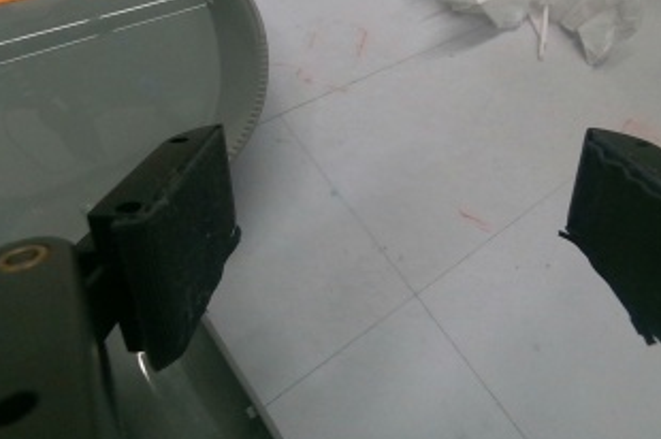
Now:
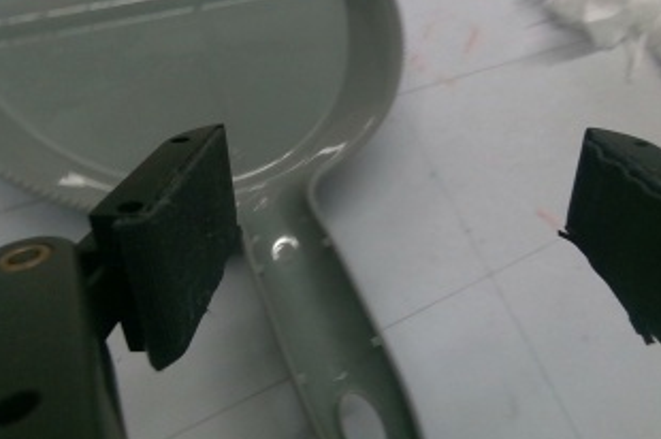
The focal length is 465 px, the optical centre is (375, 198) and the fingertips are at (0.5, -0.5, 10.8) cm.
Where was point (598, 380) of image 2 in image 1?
[558, 395]
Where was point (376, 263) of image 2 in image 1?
[277, 306]
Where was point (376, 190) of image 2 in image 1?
[268, 221]
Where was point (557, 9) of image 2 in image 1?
out of view
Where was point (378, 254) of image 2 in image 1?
[278, 295]
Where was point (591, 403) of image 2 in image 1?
[555, 425]
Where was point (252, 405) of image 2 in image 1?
out of view
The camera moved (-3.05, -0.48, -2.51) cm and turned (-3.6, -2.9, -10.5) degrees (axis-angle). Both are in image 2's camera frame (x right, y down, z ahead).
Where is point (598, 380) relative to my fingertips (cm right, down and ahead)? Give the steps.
In image 1: (558, 395)
Lens distortion: small
With the camera's turn undone = (558, 395) rotated by (3.6, 2.9, 10.5) degrees = (544, 397)
Parallax in x = 544 - 598 = -54 px
Pixels from centre = 544 - 375 = 169 px
Depth = (focal length × move right - pixels from centre × move ahead) / parallax = (465 × (-3.05) - 169 × (-2.51)) / (-54) = (-1418.25 - (-424.19)) / (-54) = -994.06 / (-54) = 18.4 cm
Right of the camera = (x - centre x) × depth / focal length = (598 - 375) × 18.4 / 465 = 8.8 cm
Down from the camera = (y - centre y) × depth / focal length = (380 - 198) × 18.4 / 465 = 7.2 cm
From the fingertips = (right, down, depth) - fingertips = (8.8, 7.2, 18.4) - (0.5, -0.5, 10.8) = (8.3, 7.7, 7.6) cm
Is that point where the fingertips would close? no
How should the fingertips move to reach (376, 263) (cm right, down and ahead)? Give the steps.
In image 1: (277, 306)
Lens distortion: small
With the camera's turn undone = (277, 306) rotated by (3.6, 2.9, 10.5) degrees = (287, 258)
Parallax in x = 287 - 376 = -89 px
Pixels from centre = 287 - 375 = -88 px
Depth = (focal length × move right - pixels from centre × move ahead) / parallax = (465 × (-3.05) - (-88) × (-2.51)) / (-89) = (-1418.25 - 220.88) / (-89) = -1639.13 / (-89) = 18.4 cm
Right of the camera = (x - centre x) × depth / focal length = (376 - 375) × 18.4 / 465 = 0.0 cm
Down from the camera = (y - centre y) × depth / focal length = (263 - 198) × 18.4 / 465 = 2.6 cm
From the fingertips = (right, down, depth) - fingertips = (0.0, 2.6, 18.4) - (0.5, -0.5, 10.8) = (-0.5, 3.1, 7.6) cm
Is that point where the fingertips would close? no
